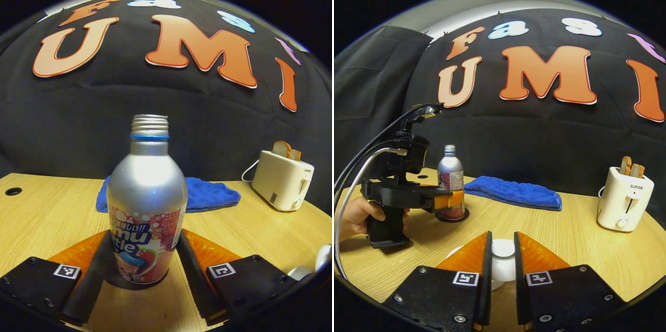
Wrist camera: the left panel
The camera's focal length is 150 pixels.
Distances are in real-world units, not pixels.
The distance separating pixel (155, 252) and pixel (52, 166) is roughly 420 mm.
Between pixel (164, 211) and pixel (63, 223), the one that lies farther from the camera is pixel (63, 223).
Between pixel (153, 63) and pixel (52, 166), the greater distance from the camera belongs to pixel (52, 166).
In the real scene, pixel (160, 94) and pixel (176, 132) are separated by 125 mm, point to point.
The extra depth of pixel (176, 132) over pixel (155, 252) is 295 mm.
